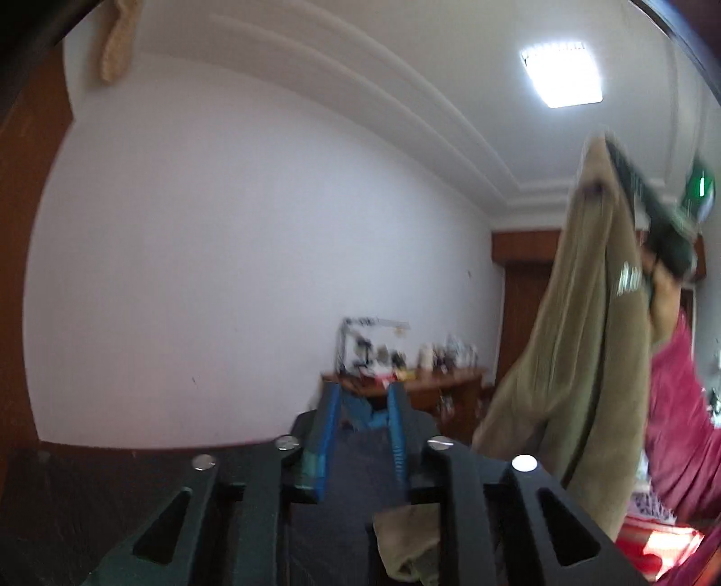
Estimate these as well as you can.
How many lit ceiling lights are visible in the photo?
One ceiling light

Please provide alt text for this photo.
A two-jawed gripper is in the foreground of a white-walled room while a person in a dark pink sleeve holds up a tan garment at the right.

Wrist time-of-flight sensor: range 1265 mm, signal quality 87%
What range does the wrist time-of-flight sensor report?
1265 mm

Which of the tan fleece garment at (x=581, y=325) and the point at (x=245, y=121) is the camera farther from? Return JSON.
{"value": "point at (x=245, y=121)"}

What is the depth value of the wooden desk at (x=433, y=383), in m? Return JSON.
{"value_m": 2.20}

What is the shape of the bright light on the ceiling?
The ceiling light is roughly square.

